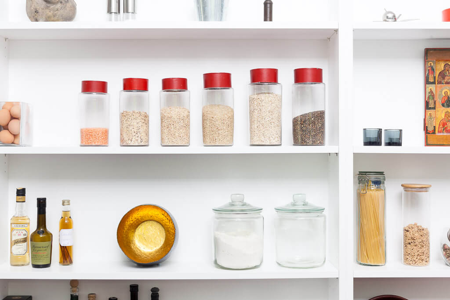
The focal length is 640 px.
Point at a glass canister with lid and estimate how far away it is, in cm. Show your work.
Position in the image: (371, 218)
Opposite edges: (371, 171), (371, 265)
Apparent size = 265 - 171 = 94 px
Real size ~ 31.6 cm
Depth = focal length * real size / apparent size = 640 * 31.6 / 94 = 215.1 cm
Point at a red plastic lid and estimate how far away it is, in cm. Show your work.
Position in the image: (307, 75)
Opposite edges: (294, 76), (321, 74)
Apparent size = sqrt((321 - 294)**2 + (76 - 74)**2) = 27 px
Real size ~ 9.1 cm
Depth = focal length * real size / apparent size = 640 * 9.1 / 27 = 215.7 cm
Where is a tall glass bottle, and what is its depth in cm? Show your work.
Position in the image: (20, 231)
Opposite edges: (19, 265), (20, 187)
Apparent size = sqrt((20 - 19)**2 + (265 - 187)**2) = 78 px
Real size ~ 26.4 cm
Depth = focal length * real size / apparent size = 640 * 26.4 / 78 = 216.6 cm
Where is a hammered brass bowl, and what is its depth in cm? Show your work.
Position in the image: (147, 234)
Opposite edges: (135, 262), (159, 206)
Apparent size = sqrt((159 - 135)**2 + (262 - 206)**2) = 61 px
Real size ~ 20.7 cm
Depth = focal length * real size / apparent size = 640 * 20.7 / 61 = 217.2 cm
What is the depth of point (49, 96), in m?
2.300
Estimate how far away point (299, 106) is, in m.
2.148
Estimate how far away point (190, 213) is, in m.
2.295
